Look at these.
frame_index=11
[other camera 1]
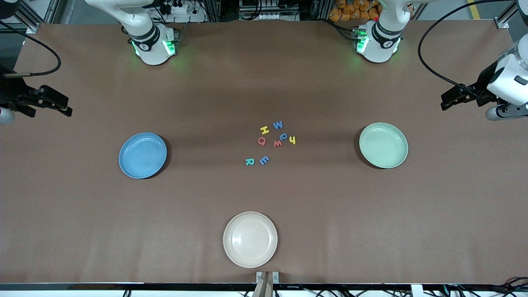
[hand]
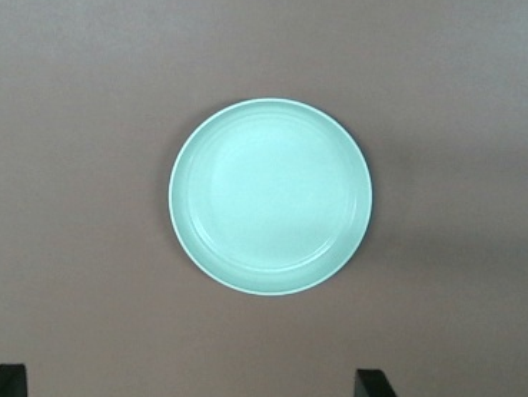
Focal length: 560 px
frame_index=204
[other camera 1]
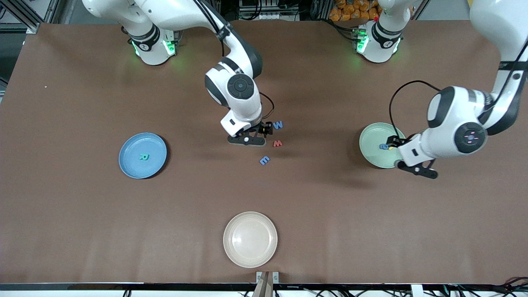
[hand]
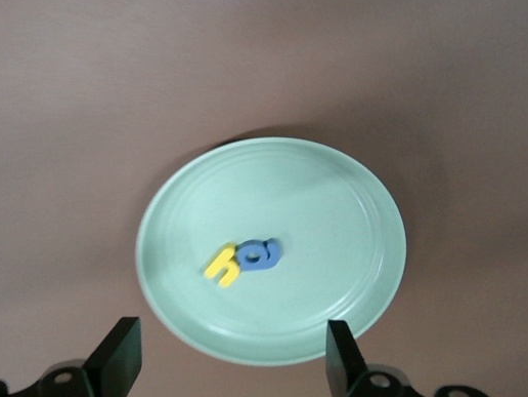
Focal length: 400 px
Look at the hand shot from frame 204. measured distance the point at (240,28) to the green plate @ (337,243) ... 17.3 centimetres
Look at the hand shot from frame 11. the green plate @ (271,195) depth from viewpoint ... 56.7 centimetres
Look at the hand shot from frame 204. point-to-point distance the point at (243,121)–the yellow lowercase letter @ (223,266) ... 11.7 centimetres
